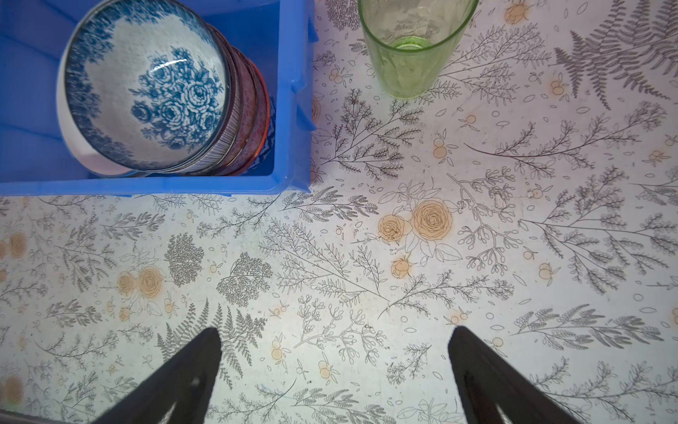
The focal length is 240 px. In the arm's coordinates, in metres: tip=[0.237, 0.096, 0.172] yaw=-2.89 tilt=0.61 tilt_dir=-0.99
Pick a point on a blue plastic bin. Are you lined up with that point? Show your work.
Blue plastic bin: pixel (269, 28)
Going straight down, the gripper lands at: (366, 274)
Gap right in the picture: about -0.111 m
Gap up in the picture: about 0.275 m
Picture right, in the arm's axes = (cos(yaw), sin(yaw)) = (cos(-2.89), sin(-2.89)) = (-0.969, -0.249)
Picture up, in the arm's axes = (-sin(yaw), cos(yaw)) = (0.249, -0.969)
Move = gap right * picture right + gap up * picture up = -0.111 * (-0.969, -0.249) + 0.275 * (0.249, -0.969) = (0.176, -0.239) m
Goal = tip + move = (0.237, 0.096) + (0.176, -0.239) = (0.413, -0.143) m
Distance to move = sqrt(0.176^2 + (-0.239)^2) = 0.297 m
Lined up (within 0.02 m)? 0.297 >= 0.02, so no
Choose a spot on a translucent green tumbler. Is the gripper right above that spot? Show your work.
Translucent green tumbler: pixel (413, 31)
Going straight down, the gripper lands at: (366, 274)
Gap right in the picture: about 0.056 m
Gap up in the picture: about 0.243 m
Picture right, in the arm's axes = (cos(yaw), sin(yaw)) = (cos(-2.89), sin(-2.89)) = (-0.969, -0.249)
Picture up, in the arm's axes = (-sin(yaw), cos(yaw)) = (0.249, -0.969)
Move = gap right * picture right + gap up * picture up = 0.056 * (-0.969, -0.249) + 0.243 * (0.249, -0.969) = (0.006, -0.249) m
Goal = tip + move = (0.237, 0.096) + (0.006, -0.249) = (0.243, -0.153) m
Distance to move = sqrt(0.006^2 + (-0.249)^2) = 0.249 m
Lined up (within 0.02 m)? 0.249 >= 0.02, so no
